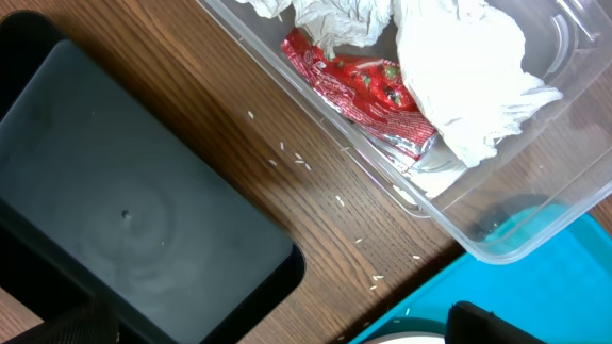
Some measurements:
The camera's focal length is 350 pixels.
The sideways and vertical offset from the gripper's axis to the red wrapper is 5.1 cm to the right and 3.5 cm up.
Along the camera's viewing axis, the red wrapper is 23.5 cm out.
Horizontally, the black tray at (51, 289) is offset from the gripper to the left.
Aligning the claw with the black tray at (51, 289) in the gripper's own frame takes 20.1 cm to the left and 13.5 cm down.
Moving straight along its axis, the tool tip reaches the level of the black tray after 16.0 cm.
